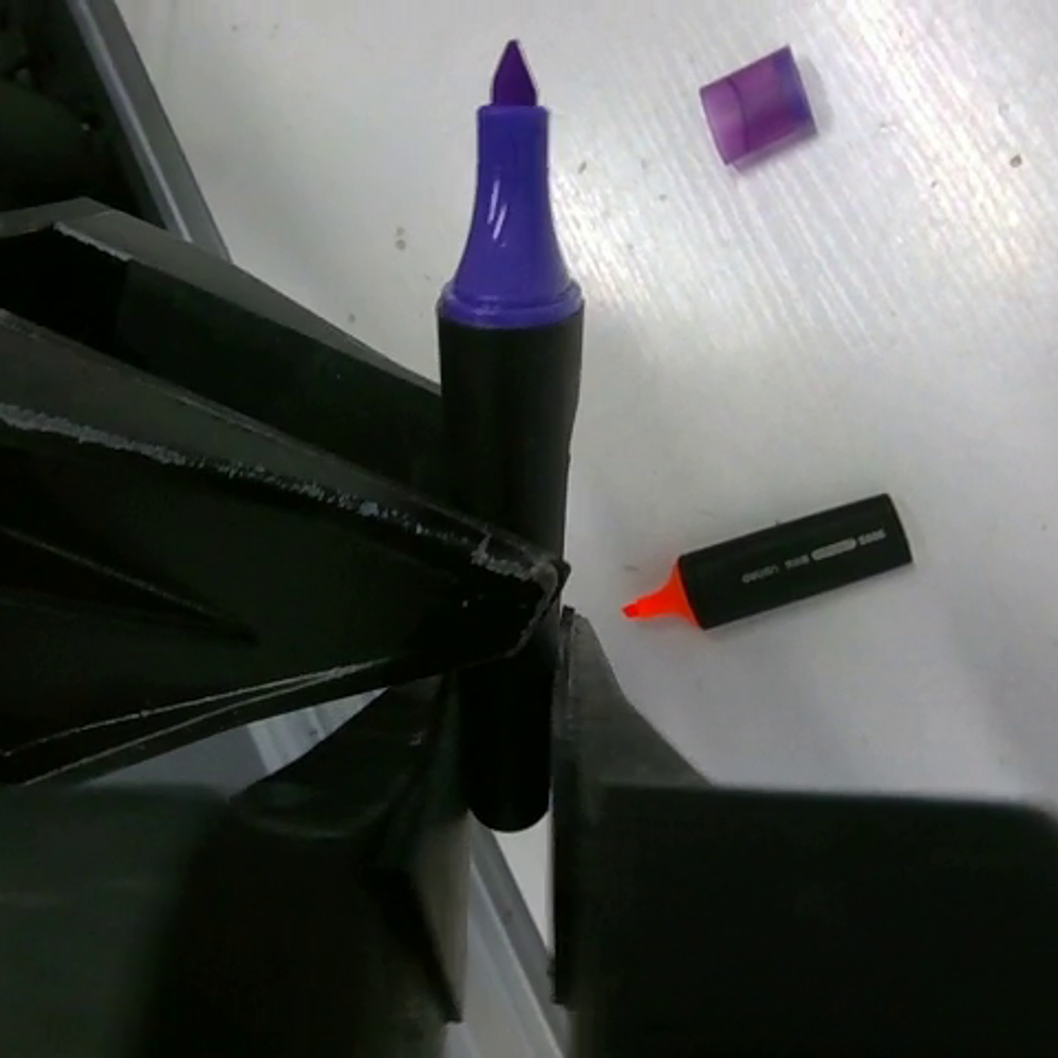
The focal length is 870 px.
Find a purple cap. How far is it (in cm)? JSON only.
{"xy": [757, 104], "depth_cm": 27.6}
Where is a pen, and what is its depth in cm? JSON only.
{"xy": [512, 303], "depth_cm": 9.4}
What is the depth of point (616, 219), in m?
0.314
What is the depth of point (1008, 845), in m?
0.032
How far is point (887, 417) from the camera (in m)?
0.280
